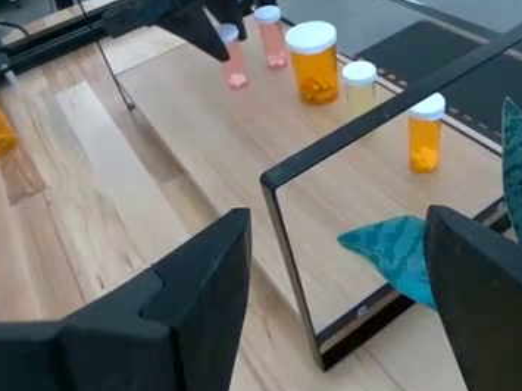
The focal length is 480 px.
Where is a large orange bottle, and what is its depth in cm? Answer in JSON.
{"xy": [312, 65], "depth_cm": 41.9}
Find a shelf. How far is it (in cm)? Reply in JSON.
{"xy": [259, 131], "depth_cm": 43.5}
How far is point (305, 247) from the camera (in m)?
0.333
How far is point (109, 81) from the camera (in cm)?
63.8
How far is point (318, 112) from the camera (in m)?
0.442
